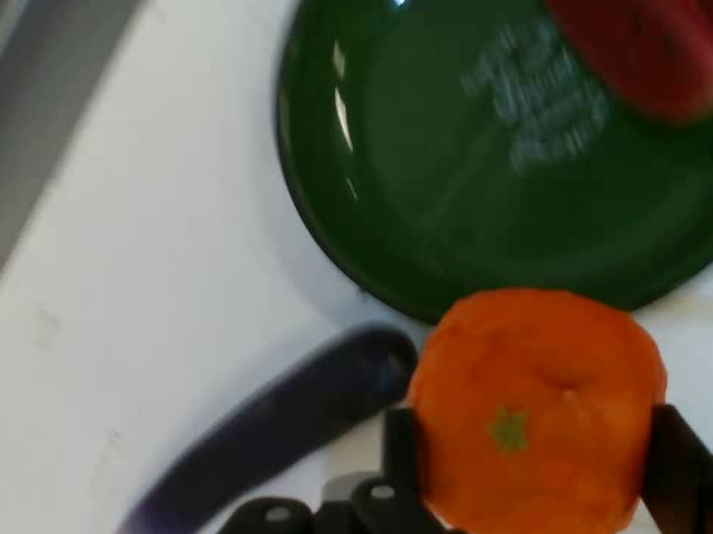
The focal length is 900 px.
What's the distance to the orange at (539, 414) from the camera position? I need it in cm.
about 16.1 centimeters

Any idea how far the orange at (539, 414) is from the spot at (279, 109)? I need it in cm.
about 26.3 centimeters

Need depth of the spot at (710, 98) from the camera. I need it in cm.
about 34.8 centimeters

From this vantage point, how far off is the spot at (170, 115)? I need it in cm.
about 44.3 centimeters

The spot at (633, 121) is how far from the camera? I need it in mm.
about 368 millimeters

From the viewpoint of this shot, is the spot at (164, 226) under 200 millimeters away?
no

